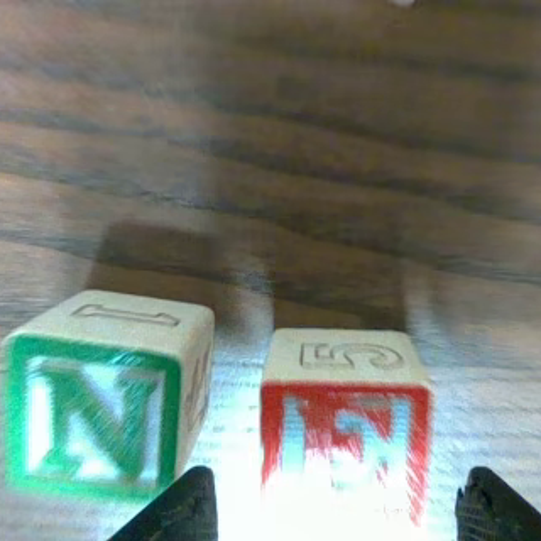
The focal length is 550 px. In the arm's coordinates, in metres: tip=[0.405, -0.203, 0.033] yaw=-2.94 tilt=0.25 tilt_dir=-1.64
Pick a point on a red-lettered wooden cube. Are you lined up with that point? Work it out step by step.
Red-lettered wooden cube: at (347, 386)
Where the gripper would land: (326, 489)
Offset right in the image ≈ 0.004 m
Offset up in the image ≈ 0.020 m
Image right, in the arm's axes = (cos(yaw), sin(yaw)) = (cos(-2.94), sin(-2.94)) = (-0.980, -0.200)
Image up, in the arm's axes = (-sin(yaw), cos(yaw)) = (0.200, -0.980)
Move = offset right × image right + offset up × image up = 0.004 × (-0.980, -0.200) + 0.020 × (0.200, -0.980) = (0.000, -0.020) m
Target = tip + move = (0.405, -0.203) + (0.000, -0.020) = (0.405, -0.223) m
Length of the move = √(0.000² + (-0.020)²) = 0.02000 m
Lined up (within 0.02 m)? 0.02000 ≥ 0.02, so no
